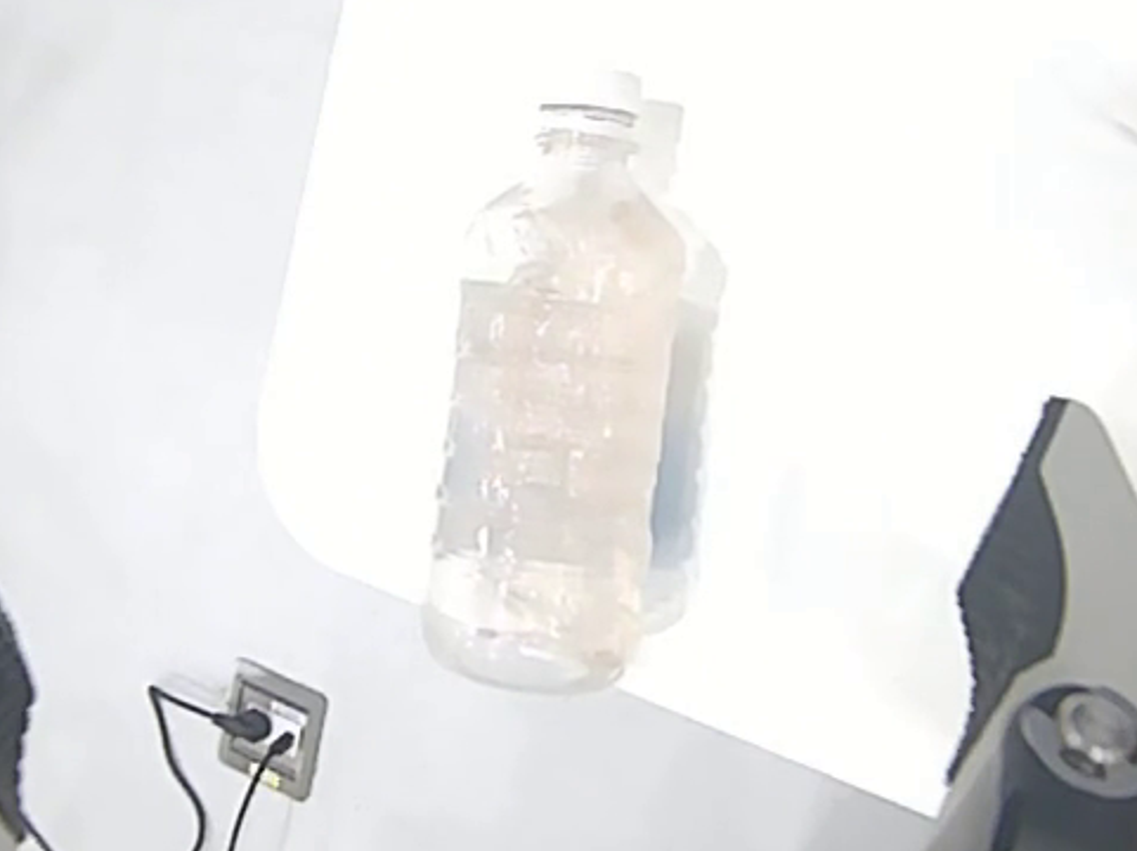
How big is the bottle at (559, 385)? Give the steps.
Physical size ≈ 19.1 cm
Edge pixels: (526, 686), (594, 75)
Size in pixels = √((594 - 526)² + (686 - 75)²) = 615 px
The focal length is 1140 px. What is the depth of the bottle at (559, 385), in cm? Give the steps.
Distance = focal length · physical size / size in pixels = 1140 · 19.1 / 615 = 35.4 cm
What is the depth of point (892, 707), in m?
0.335
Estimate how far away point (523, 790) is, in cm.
106.0
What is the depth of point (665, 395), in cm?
36.1
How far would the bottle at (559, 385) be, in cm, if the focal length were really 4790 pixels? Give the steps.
Distance = focal length · physical size / size in pixels = 4790 · 19.1 / 615 = 148.8 cm
